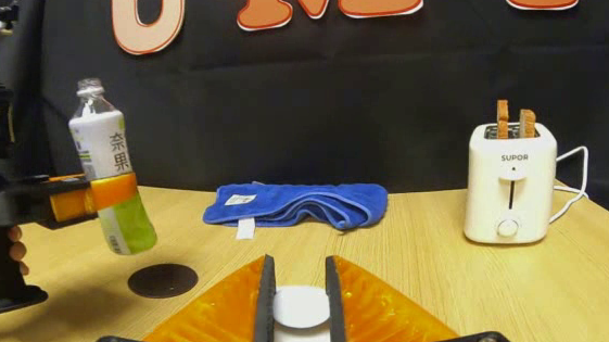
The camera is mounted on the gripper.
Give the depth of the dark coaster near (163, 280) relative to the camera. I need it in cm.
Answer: 41.0
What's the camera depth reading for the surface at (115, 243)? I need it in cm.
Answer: 34.1
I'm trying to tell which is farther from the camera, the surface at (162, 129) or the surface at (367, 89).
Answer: surface at (162, 129)
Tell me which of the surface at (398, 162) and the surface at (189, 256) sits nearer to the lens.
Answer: surface at (189, 256)
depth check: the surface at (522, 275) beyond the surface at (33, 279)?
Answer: No.
